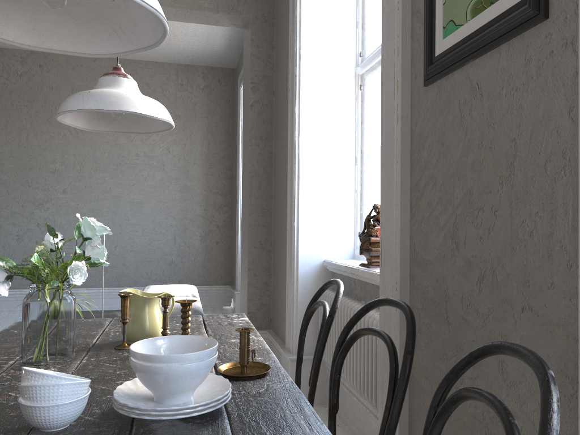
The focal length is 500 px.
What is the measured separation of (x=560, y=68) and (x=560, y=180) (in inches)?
8.7

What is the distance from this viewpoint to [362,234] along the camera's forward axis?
2.67 m

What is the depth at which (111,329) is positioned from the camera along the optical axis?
1.83 m

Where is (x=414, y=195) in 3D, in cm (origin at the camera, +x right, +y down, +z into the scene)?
(33, -7, 159)

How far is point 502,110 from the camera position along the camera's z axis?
116 centimetres

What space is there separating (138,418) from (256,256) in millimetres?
2976

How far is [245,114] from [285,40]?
814mm

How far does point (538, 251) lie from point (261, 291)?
311cm

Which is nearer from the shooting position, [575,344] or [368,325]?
[575,344]

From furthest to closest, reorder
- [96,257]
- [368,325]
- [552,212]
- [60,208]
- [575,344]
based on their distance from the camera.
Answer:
[60,208] > [368,325] > [96,257] > [552,212] > [575,344]

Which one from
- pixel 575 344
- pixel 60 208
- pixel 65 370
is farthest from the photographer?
pixel 60 208

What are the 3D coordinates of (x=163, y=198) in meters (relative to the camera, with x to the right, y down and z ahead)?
(-1.98, -0.25, 6.72)

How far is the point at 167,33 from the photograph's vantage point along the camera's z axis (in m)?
0.90

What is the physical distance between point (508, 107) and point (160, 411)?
38.9 inches

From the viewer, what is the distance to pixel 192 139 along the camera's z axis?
269 inches

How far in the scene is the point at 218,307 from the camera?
22.2 ft

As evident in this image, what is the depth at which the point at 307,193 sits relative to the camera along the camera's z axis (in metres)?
3.14

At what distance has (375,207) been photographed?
2.57m

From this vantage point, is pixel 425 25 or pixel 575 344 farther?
pixel 425 25

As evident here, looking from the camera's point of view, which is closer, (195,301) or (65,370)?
(65,370)

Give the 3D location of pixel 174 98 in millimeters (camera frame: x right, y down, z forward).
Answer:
(-1856, -1609, 6771)

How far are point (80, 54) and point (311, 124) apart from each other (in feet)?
7.22

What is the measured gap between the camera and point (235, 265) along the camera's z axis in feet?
20.6
